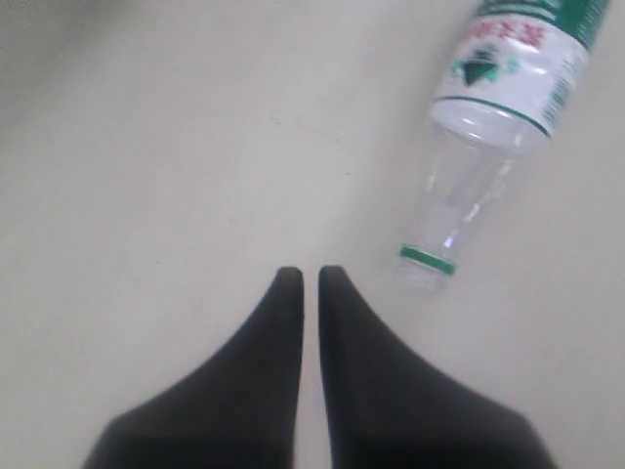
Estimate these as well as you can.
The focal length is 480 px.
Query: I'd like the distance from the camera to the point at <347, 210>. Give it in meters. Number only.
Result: 0.310
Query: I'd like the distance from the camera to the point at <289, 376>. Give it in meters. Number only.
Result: 0.108
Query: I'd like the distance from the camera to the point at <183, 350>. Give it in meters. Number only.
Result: 0.305
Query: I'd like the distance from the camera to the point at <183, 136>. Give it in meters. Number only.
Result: 0.328
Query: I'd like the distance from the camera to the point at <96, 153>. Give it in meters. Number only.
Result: 0.330
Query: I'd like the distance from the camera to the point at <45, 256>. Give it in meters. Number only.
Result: 0.321
